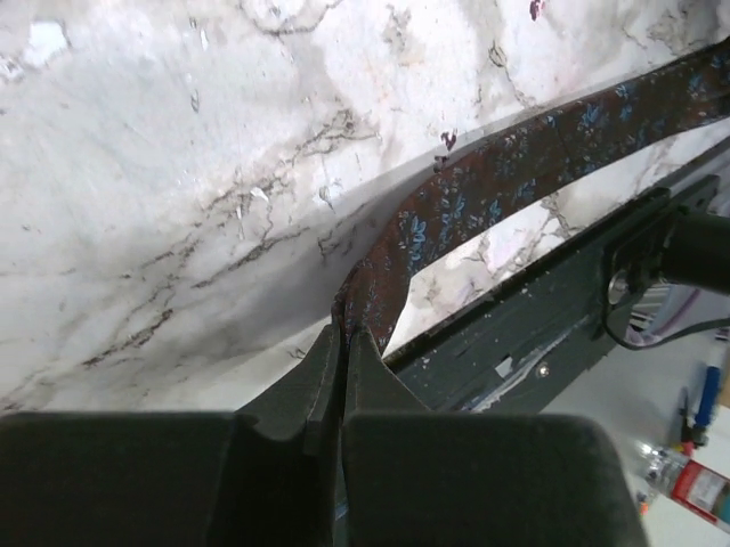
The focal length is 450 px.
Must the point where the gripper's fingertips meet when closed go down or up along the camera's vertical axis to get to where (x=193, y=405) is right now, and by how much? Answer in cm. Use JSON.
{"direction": "down", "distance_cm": 2.9}

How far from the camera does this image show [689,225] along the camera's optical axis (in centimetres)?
36.3

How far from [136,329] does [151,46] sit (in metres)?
0.086

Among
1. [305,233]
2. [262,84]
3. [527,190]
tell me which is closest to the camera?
[262,84]

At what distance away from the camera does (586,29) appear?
24.2 centimetres

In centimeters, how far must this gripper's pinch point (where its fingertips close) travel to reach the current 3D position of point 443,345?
11.6

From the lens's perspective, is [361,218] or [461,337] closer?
[361,218]

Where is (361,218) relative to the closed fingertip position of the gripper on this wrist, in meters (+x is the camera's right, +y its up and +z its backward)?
(0.003, 0.044, -0.039)

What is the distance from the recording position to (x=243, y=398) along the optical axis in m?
0.180

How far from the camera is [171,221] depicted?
0.142 m

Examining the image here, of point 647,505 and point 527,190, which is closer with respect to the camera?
point 527,190

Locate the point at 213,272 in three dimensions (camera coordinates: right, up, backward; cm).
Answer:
(-5.4, 0.2, -15.6)

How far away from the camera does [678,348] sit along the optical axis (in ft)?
1.770

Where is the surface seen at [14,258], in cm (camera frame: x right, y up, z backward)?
(-9.6, 0.6, -12.0)

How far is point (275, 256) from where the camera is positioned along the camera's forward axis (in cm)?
16.9

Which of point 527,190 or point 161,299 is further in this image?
point 527,190

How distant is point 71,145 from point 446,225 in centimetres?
14.8

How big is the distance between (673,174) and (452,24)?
29.7cm

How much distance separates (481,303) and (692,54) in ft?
0.851

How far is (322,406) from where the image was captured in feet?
0.269

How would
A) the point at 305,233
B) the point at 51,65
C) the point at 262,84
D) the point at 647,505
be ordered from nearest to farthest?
the point at 51,65 → the point at 262,84 → the point at 305,233 → the point at 647,505

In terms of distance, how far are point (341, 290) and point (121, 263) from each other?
0.071 meters

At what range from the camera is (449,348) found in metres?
0.257

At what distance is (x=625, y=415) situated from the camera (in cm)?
49.3

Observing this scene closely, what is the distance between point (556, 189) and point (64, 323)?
249 mm

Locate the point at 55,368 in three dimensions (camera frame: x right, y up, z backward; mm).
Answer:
(-95, -27, -134)

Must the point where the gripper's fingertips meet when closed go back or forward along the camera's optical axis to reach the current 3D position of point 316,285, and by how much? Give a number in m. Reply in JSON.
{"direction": "forward", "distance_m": 0.036}
